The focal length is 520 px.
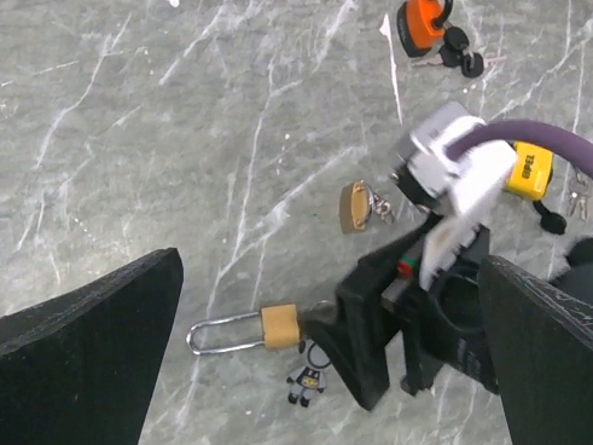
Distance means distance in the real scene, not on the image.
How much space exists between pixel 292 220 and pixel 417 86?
16.5cm

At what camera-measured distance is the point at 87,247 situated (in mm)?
375

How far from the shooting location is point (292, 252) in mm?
407

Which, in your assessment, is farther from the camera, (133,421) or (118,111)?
(118,111)

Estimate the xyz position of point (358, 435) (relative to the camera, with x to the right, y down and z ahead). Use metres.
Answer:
(0.048, 0.164, 0.404)

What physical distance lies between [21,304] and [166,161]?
133mm

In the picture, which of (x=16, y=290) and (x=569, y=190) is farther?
(x=569, y=190)

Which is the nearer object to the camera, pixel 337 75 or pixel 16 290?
pixel 16 290

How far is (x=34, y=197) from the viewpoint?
14.61 inches

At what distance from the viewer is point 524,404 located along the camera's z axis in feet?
0.354

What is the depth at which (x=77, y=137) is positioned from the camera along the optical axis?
15.01 inches

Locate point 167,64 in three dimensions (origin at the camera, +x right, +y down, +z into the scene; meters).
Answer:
(-0.096, -0.119, 0.400)

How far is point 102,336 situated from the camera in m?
0.108

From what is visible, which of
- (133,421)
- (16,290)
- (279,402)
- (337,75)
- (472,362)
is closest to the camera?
(133,421)

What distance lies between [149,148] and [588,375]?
35.7 cm

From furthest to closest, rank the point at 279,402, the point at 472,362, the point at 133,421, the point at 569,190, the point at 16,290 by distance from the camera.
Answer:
the point at 569,190 > the point at 279,402 > the point at 16,290 > the point at 472,362 > the point at 133,421

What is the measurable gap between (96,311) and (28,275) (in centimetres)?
29.5

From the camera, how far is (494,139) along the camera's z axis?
0.707 feet

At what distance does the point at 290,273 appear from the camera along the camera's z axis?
40.5 cm

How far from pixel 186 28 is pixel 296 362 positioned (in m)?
0.269

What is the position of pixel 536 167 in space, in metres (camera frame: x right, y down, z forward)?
(0.210, -0.048, 0.433)

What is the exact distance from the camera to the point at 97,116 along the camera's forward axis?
0.385m

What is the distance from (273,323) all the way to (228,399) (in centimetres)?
6.3
